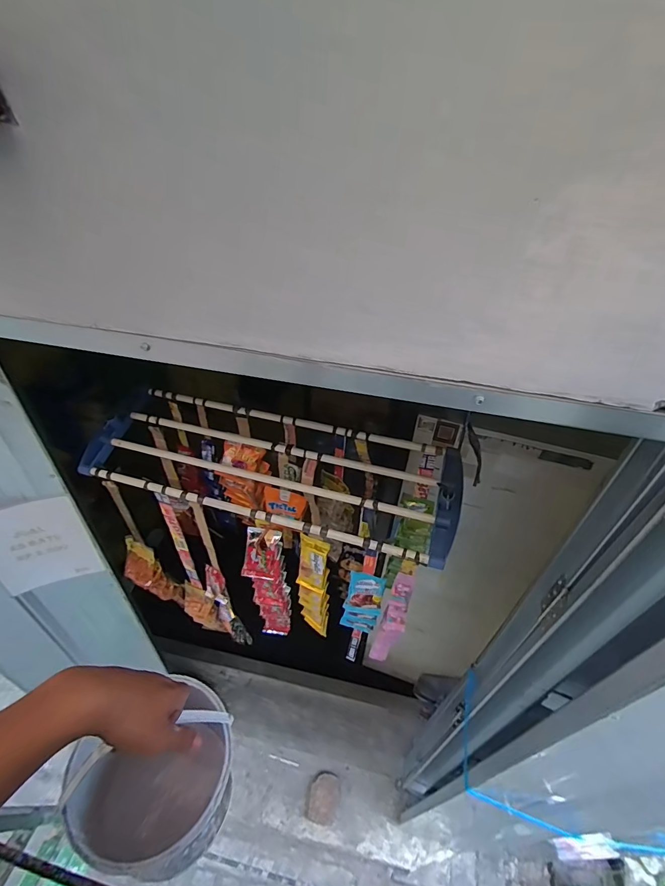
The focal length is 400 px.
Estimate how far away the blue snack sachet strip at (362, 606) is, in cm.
87.6
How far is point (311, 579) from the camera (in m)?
0.862
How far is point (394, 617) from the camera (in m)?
0.843
